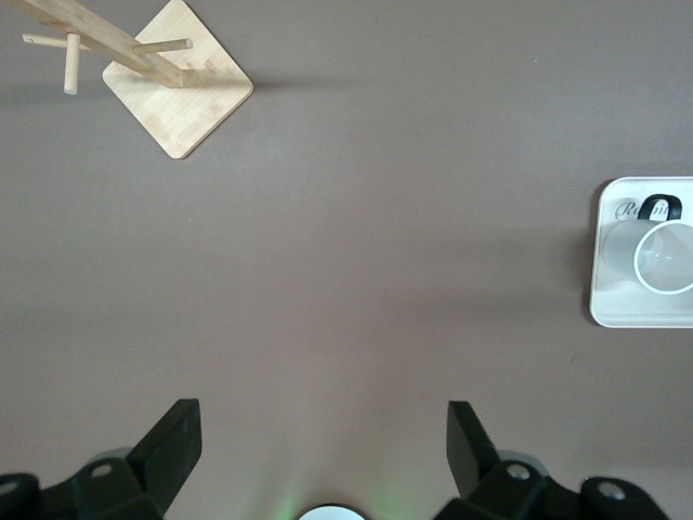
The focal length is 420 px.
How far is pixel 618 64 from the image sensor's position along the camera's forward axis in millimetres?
572

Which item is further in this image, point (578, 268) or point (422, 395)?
point (422, 395)

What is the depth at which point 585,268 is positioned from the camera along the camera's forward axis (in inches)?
24.54

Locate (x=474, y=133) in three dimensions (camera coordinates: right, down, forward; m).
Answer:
(0.178, -0.186, 0.597)

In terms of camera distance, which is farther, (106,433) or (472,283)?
(106,433)

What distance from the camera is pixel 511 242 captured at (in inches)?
24.47

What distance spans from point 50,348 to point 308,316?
1.422 ft

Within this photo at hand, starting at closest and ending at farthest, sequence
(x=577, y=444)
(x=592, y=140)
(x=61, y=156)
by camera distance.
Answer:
1. (x=592, y=140)
2. (x=61, y=156)
3. (x=577, y=444)

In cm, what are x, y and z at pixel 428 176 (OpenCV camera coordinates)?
(11.4, -12.9, 61.0)

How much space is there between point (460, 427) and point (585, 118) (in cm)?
60.2

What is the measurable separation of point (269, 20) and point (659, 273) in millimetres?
674

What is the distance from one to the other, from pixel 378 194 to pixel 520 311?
28.0 cm

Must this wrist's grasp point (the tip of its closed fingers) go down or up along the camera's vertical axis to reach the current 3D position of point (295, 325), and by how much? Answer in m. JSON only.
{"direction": "down", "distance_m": 0.033}

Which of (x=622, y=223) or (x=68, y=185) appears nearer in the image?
(x=622, y=223)

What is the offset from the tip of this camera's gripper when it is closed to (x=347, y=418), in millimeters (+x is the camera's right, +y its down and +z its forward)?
(5, 189, 519)

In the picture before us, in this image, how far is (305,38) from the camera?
0.584 meters

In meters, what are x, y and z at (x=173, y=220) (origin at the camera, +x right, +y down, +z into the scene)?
(-0.269, -0.067, 0.639)

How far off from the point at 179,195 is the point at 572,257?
597 millimetres

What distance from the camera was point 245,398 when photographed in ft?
2.247

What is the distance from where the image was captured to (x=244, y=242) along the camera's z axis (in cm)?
64.0

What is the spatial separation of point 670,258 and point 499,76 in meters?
0.367

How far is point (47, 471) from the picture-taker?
0.726 meters

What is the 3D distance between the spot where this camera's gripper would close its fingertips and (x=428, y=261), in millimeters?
489

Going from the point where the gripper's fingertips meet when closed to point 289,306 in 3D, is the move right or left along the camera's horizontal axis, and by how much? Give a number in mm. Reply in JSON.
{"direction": "left", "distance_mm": 83}

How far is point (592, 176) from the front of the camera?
0.600 metres

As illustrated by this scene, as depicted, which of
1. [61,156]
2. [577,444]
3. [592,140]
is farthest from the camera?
[577,444]

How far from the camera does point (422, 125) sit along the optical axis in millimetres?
598
